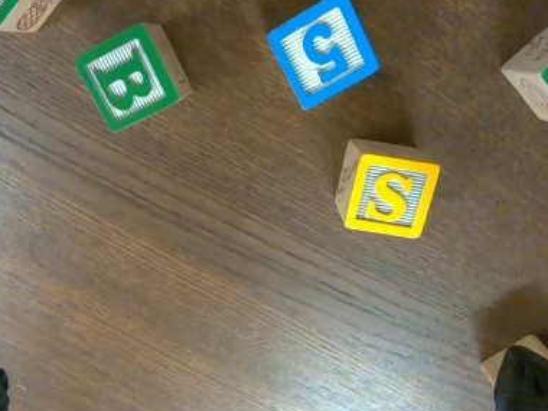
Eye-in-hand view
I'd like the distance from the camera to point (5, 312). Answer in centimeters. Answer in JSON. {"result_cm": 23.5}
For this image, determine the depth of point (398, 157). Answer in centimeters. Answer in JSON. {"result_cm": 17.9}
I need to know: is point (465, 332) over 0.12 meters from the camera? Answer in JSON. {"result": true}
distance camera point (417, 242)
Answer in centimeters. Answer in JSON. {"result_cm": 22.1}
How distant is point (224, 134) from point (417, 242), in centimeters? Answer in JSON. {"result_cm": 10.1}
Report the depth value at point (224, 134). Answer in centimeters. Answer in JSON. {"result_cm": 20.4}
